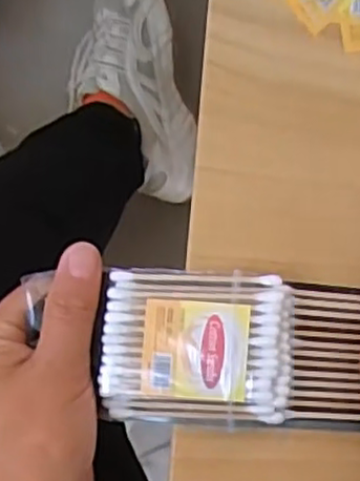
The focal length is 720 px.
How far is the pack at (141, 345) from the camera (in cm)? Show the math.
Endpoints: (28, 341), (292, 350)
Real span ≈ 10.8 cm
Apparent span = sqrt((292 - 28)^2 + (350 - 341)^2) = 264 px
Distance from the camera = focal length * real span / apparent span = 720 * 10.8 / 264 = 29.5 cm
